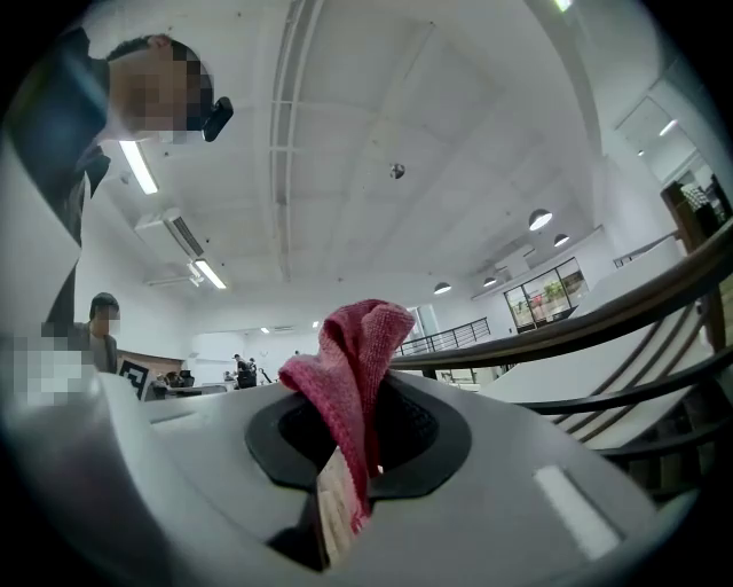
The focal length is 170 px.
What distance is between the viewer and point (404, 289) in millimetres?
5531

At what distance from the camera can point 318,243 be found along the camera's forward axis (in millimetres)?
3661

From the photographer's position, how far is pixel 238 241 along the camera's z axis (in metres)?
2.711

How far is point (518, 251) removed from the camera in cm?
424.1

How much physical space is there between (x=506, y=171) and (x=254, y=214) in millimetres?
4636

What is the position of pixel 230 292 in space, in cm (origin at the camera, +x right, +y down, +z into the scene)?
(-350.8, 19.4, 381.5)

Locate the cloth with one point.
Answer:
[349,368]

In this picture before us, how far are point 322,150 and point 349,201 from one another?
99.7cm

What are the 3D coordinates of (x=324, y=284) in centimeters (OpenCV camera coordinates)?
(-115.9, -1.8, 475.2)

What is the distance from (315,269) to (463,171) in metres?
4.070

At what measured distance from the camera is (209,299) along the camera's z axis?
11.649 ft

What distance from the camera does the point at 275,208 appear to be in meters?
2.264

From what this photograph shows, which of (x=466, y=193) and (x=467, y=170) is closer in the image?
(x=467, y=170)

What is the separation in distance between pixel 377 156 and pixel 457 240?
3339mm

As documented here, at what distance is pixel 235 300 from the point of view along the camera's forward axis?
381.9 centimetres

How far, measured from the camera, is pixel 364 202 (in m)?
2.906

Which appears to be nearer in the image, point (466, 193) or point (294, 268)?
point (466, 193)

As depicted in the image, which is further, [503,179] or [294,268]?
[294,268]
